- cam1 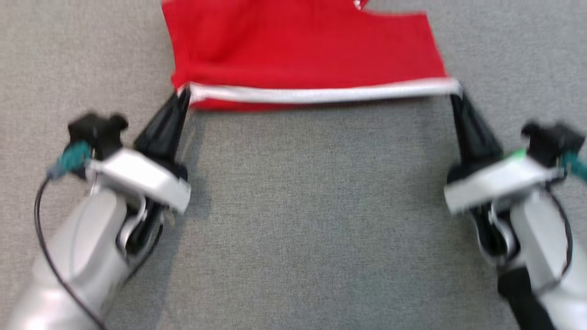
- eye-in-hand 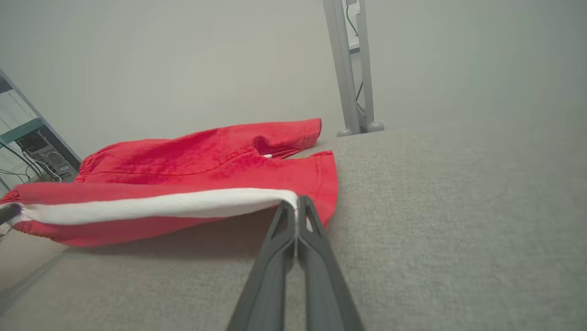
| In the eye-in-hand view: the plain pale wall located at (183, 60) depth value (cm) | 55 |
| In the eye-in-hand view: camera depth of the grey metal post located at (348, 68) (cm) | 50 |
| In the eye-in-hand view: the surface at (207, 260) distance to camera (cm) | 17 |
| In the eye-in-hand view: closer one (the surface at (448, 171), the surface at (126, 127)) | surface at (448, 171) |
